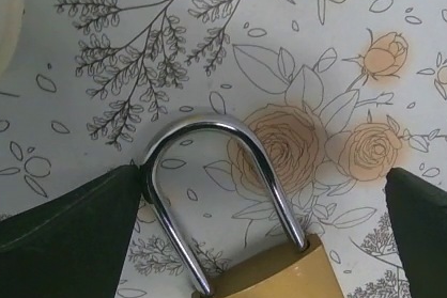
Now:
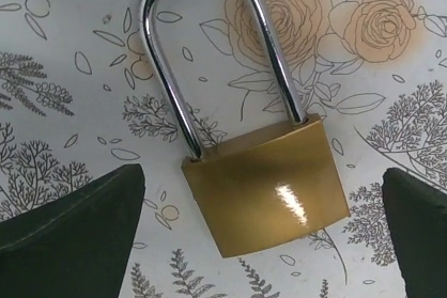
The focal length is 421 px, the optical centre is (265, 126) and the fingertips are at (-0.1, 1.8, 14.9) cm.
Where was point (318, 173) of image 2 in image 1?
[323, 294]
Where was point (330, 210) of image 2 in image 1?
out of view
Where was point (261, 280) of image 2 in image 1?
out of view
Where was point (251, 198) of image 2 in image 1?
out of view
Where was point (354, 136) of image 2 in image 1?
[349, 245]
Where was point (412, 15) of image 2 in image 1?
[398, 137]
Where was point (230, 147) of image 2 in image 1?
[238, 279]
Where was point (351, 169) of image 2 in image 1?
[347, 274]
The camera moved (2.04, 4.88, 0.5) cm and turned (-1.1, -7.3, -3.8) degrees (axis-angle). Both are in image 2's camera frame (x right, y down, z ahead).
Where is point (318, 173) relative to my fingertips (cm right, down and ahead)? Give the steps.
In image 1: (323, 294)
Lens distortion: small
With the camera's turn undone = (323, 294) rotated by (1.1, 7.3, 3.8) degrees = (367, 294)
Disparity in y = 294 - 173 = 121 px
Pixels from centre = 294 - 126 = 168 px
Depth = (focal length * move down - pixels from centre * move ahead) / disparity = (421 * 4.88 - 168 * 0.5) / 121 = (2054.48 - 84) / 121 = 1970.48 / 121 = 16.3 cm
Right of the camera = (x - centre x) * depth / focal length = (318 - 265) * 16.3 / 421 = 2.1 cm
Down from the camera = (y - centre y) * depth / focal length = (173 - 126) * 16.3 / 421 = 1.8 cm
Offset = (right, down, depth) - fingertips = (2.1, 1.8, 16.3) - (-0.1, 1.8, 14.9) = (2.2, 0.0, 1.4) cm
Between the fingers? maybe
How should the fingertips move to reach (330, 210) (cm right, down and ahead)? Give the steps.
In image 1: out of view, so can't triangulate
Estimated depth: about 16.8 cm
Right of the camera = (x - centre x) * depth / focal length = (330 - 265) * 16.8 / 421 = 2.6 cm
Down from the camera = (y - centre y) * depth / focal length = (210 - 126) * 16.8 / 421 = 3.4 cm
Offset = (right, down, depth) - fingertips = (2.6, 3.4, 16.8) - (-0.1, 1.8, 14.9) = (2.7, 1.6, 1.9) cm
Between the fingers? no
